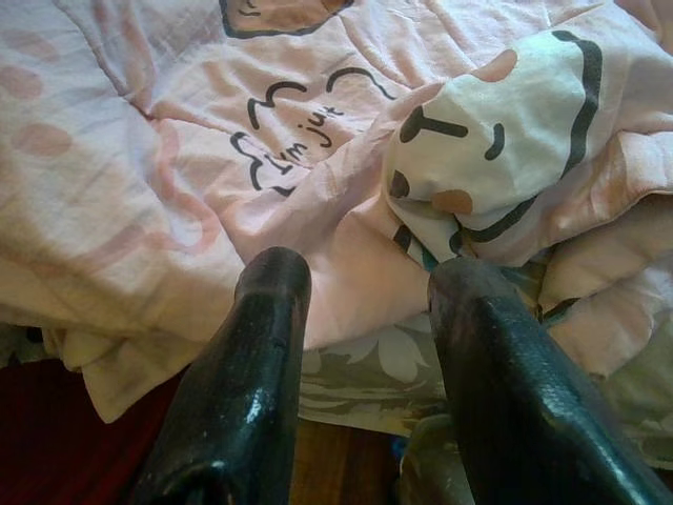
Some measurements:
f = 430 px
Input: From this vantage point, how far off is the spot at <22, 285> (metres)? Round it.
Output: Maybe 0.20 metres.
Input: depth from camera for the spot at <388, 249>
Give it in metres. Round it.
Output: Its depth is about 0.24 metres.
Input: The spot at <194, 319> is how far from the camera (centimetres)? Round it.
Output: I'd say 21 centimetres.
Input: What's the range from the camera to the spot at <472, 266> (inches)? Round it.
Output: It's about 4 inches away.
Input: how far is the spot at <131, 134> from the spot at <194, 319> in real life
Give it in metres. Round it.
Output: Straight line: 0.11 metres.
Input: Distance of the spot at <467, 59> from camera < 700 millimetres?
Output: yep
